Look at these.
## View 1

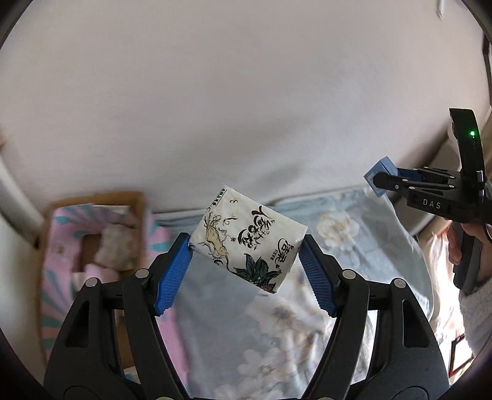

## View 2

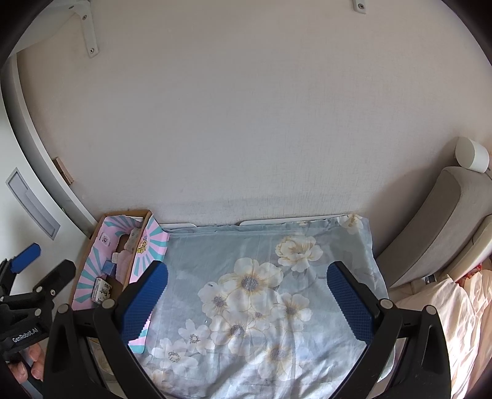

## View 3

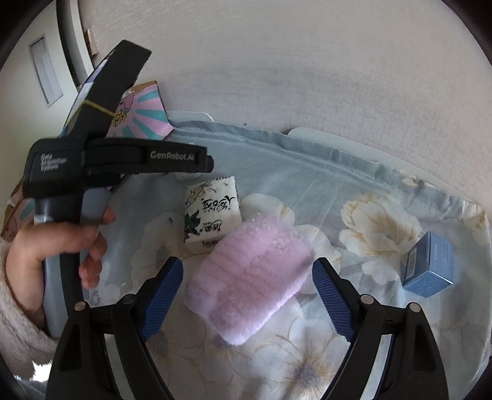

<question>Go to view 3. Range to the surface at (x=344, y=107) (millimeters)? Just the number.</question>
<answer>148</answer>
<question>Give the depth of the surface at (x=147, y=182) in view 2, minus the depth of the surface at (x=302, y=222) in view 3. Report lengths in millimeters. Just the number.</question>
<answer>213</answer>
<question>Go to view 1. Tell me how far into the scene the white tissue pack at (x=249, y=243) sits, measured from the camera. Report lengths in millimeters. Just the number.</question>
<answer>105</answer>
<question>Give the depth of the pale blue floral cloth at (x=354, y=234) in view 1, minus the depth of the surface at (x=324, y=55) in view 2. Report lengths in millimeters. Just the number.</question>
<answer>180</answer>
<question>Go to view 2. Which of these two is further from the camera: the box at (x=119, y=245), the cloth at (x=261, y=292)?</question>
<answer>box</answer>
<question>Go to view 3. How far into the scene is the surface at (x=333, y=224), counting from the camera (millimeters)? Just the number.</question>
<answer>154</answer>
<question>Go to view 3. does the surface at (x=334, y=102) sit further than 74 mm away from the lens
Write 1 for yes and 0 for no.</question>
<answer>1</answer>
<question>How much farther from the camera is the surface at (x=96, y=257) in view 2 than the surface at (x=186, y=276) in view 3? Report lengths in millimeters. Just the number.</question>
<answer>239</answer>
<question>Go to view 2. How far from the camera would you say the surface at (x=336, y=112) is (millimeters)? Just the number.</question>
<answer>267</answer>
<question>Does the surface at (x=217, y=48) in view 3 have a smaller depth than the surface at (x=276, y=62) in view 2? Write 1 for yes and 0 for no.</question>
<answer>1</answer>
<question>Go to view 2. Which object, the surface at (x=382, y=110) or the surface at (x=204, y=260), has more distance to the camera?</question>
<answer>surface at (x=204, y=260)</answer>
